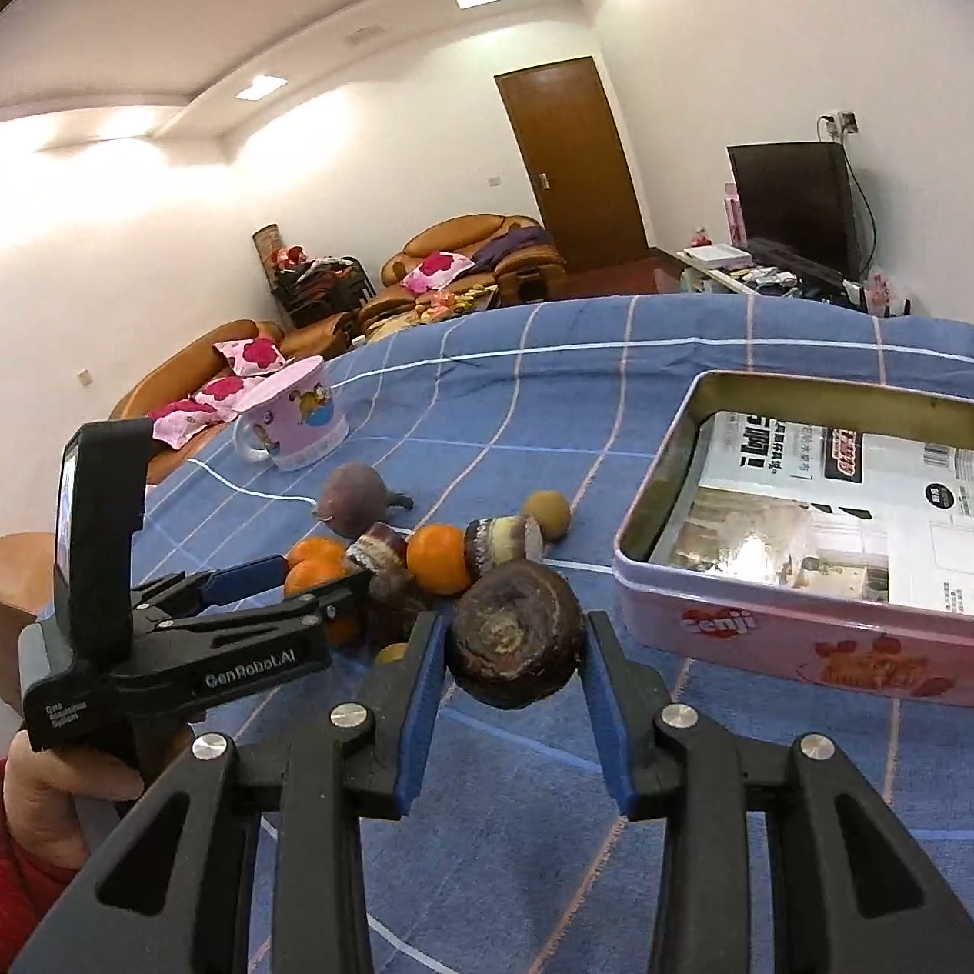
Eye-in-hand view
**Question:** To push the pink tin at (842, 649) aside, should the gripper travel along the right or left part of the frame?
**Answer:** right

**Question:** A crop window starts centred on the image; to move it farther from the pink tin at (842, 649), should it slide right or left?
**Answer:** left

